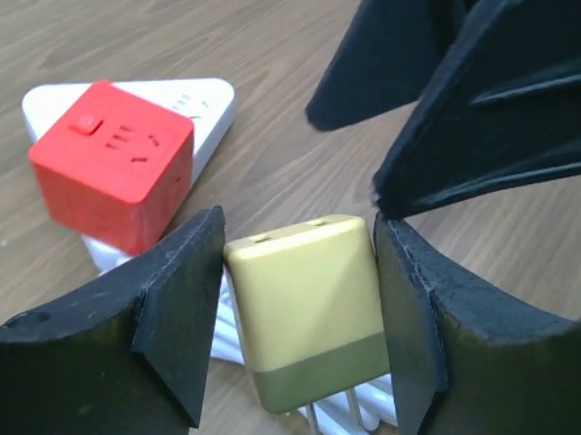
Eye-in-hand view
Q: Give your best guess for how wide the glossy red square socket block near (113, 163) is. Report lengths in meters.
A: 0.080 meters
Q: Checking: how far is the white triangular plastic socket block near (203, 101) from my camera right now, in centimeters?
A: 35.4 centimeters
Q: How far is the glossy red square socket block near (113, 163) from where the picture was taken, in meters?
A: 0.241 meters
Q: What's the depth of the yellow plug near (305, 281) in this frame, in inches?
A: 5.3 inches
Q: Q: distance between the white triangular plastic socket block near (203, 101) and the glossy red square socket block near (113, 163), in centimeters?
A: 12.2 centimeters
